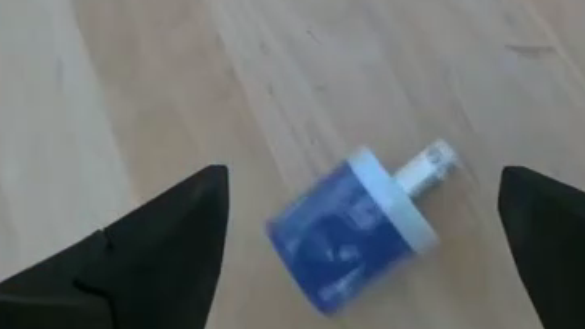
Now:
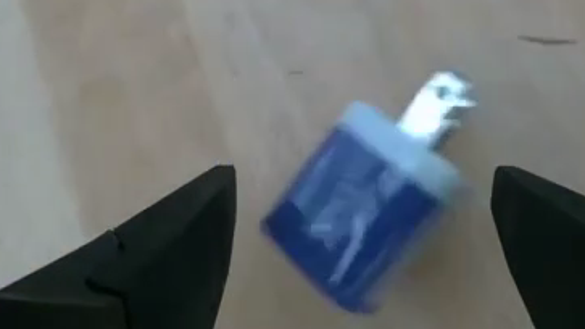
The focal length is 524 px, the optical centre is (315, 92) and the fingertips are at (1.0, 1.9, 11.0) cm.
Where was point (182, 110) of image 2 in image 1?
[227, 126]
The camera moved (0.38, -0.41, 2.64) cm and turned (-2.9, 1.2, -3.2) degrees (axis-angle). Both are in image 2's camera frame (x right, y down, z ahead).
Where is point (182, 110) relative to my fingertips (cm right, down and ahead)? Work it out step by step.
In image 1: (227, 126)
Lens distortion: small
With the camera's turn undone = (227, 126) rotated by (2.9, -1.2, 3.2) degrees = (215, 94)
Disparity in x = 215 - 182 = 33 px
Pixels from centre = 215 - 315 = -100 px
Depth = (focal length · move right - pixels from centre · move ahead) / disparity = (524 · 0.38 - (-100) · 2.64) / 33 = (199.12 - (-264)) / 33 = 463.12 / 33 = 14.0 cm
Right of the camera = (x - centre x) · depth / focal length = (182 - 315) · 14.0 / 524 = -3.6 cm
Down from the camera = (y - centre y) · depth / focal length = (110 - 92) · 14.0 / 524 = 0.5 cm
From the fingertips = (right, down, depth) - fingertips = (-3.6, 0.5, 14.0) - (1.0, 1.9, 11.0) = (-4.6, -1.4, 3.0) cm
Would the fingertips close on that exact spot? no
